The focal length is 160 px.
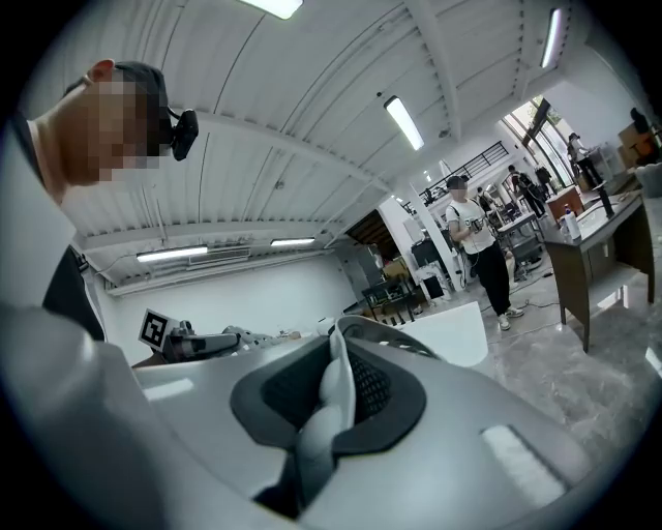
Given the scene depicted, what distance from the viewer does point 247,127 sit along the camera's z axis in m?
1.075

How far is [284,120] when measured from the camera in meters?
1.274

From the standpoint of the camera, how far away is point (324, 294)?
4954 mm

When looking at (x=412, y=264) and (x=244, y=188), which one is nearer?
(x=244, y=188)

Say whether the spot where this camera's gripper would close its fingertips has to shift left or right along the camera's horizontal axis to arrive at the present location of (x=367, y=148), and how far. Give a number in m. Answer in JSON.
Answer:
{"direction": "right", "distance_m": 0.535}

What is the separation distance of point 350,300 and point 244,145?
527.1cm

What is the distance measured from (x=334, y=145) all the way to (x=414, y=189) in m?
2.107

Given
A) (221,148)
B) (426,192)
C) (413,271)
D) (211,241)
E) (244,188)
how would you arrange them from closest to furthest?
(221,148), (244,188), (211,241), (413,271), (426,192)

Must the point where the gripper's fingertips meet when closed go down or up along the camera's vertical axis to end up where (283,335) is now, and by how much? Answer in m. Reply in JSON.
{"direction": "down", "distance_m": 1.597}

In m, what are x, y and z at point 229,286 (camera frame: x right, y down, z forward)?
(-2.511, 0.639, 3.286)

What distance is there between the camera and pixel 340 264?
19.178 ft

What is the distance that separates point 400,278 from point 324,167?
112.18 inches

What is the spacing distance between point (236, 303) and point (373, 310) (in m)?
3.465

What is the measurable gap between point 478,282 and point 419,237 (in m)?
2.570

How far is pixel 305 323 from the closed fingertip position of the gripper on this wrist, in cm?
447.6

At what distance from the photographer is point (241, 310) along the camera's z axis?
326.4 centimetres

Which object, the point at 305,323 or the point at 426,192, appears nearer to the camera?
the point at 305,323

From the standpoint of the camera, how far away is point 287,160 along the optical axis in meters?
1.807

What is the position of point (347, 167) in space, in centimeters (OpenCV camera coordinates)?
(19.2, -139.9, 215.9)

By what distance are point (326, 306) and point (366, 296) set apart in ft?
5.196

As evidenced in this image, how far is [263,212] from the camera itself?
2.595m

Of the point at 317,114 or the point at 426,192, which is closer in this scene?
the point at 317,114

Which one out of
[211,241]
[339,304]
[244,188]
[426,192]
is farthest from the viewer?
[426,192]

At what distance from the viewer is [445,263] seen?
2813mm

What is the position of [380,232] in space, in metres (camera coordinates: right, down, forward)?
(1.479, -0.875, 4.880)

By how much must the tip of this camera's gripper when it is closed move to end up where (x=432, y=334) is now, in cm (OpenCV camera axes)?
(72.2, 49.5, 85.2)

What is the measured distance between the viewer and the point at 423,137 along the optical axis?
2.189 metres
